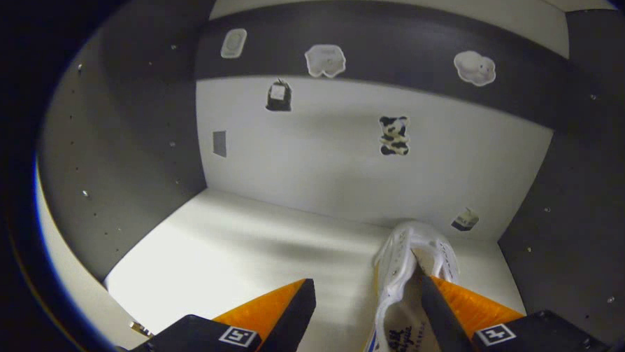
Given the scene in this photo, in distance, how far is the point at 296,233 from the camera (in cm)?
28.2

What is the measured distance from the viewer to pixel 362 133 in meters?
0.25

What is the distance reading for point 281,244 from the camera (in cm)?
26.1

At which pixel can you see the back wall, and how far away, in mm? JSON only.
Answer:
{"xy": [338, 157], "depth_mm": 272}

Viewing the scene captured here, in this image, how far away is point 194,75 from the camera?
0.28m

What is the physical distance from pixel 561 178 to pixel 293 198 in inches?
13.88

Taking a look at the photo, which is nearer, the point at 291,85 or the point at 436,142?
the point at 436,142

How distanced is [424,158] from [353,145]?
8.5 cm

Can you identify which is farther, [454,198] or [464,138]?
[454,198]

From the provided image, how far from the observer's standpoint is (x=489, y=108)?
179mm

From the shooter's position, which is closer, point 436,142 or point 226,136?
point 436,142

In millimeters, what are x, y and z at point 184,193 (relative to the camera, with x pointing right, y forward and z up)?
(-214, 327, -29)

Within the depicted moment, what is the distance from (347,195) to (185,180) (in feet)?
0.85

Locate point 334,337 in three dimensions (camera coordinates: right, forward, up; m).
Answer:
(0.008, 0.146, -0.157)

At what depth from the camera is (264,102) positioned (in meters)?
0.27

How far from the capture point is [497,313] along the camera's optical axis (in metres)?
0.06

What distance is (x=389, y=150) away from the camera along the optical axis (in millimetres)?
245

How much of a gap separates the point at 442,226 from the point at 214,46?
0.45 metres

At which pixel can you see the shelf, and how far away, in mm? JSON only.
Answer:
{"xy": [233, 255], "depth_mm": 240}
